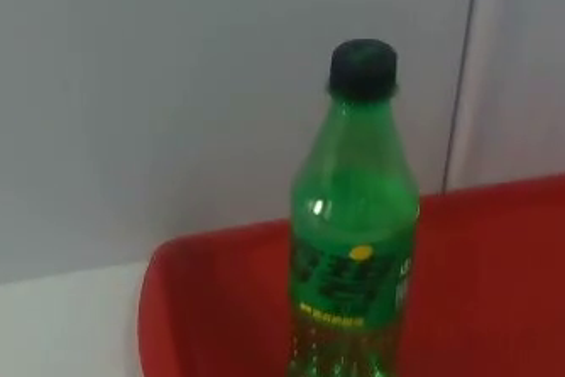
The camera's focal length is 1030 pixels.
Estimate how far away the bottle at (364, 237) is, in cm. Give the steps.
Physical size ≈ 5.9 cm
Opposite edges: (292, 236), (414, 239)
Size in pixels = √((414 - 292)² + (239 - 236)²) = 122 px
Depth = focal length × physical size / size in pixels = 1030 × 5.9 / 122 = 49.8 cm
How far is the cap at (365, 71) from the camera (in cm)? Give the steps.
Physical size ≈ 2.8 cm
Opposite edges: (330, 71), (396, 71)
Size in pixels = 396 - 330 = 66 px
Depth = focal length × physical size / size in pixels = 1030 × 2.8 / 66 = 43.7 cm
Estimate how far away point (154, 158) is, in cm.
66.0
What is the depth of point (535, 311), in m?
0.663
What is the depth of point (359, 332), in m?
0.534
